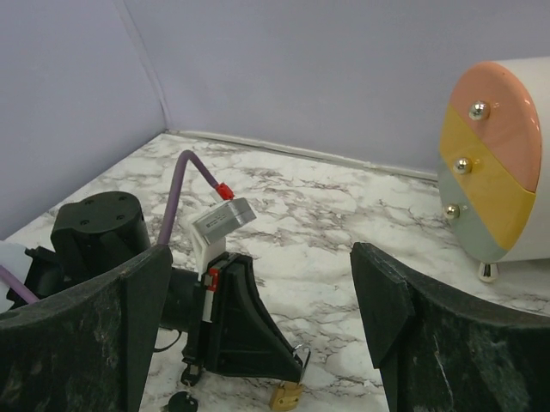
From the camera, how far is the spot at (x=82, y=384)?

about 7.8 centimeters

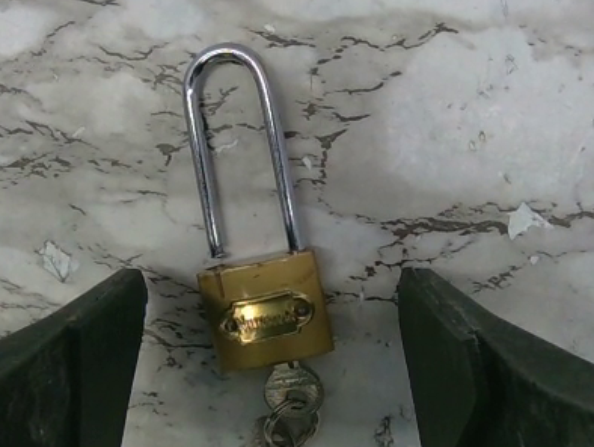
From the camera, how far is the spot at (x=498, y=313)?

about 15.2 centimeters

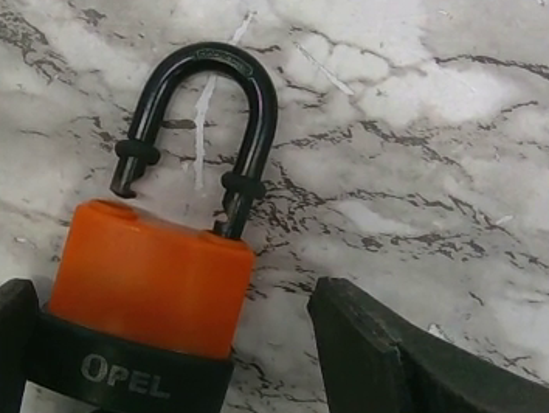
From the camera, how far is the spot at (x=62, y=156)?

about 14.3 centimeters

